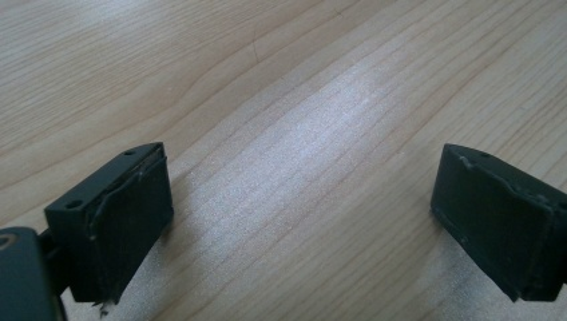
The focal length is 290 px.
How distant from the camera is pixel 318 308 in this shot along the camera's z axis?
0.283 ft

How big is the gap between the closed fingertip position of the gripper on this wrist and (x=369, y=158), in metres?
0.022

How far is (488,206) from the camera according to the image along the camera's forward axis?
2.72 inches

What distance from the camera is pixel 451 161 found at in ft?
0.259

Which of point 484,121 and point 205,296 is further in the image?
point 484,121

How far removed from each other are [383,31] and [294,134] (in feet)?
0.222

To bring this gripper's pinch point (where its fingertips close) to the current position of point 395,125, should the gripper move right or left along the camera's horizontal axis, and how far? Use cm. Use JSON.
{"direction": "right", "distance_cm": 3.3}

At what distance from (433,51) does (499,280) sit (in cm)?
9.9

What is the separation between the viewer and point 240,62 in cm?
12.3

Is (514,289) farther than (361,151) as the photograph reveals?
No

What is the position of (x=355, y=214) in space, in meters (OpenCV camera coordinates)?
(0.024, 0.018, 0.097)

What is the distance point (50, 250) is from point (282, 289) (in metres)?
0.059

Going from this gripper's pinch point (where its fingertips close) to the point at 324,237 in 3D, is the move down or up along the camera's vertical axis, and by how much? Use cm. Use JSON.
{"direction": "down", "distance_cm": 2.3}

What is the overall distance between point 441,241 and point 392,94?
0.059m

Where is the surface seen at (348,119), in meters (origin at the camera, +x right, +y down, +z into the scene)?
(0.025, -0.016, 0.112)

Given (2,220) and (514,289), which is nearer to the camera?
(514,289)

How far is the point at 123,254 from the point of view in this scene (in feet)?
0.214

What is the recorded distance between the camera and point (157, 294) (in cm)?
8.7

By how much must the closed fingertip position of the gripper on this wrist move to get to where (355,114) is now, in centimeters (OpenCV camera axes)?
(1.8, -2.0, 0.2)

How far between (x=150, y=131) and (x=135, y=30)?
0.054 metres

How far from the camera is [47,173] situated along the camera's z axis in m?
0.101

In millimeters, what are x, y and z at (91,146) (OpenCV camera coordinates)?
(-71, -5, 106)

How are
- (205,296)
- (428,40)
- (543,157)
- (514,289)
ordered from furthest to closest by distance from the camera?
(428,40) > (543,157) > (205,296) > (514,289)

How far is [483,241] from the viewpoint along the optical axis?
0.233ft

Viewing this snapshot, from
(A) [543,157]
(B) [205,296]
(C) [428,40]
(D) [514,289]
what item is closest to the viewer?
(D) [514,289]

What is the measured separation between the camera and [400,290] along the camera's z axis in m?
0.088

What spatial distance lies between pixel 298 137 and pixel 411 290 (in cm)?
6.3
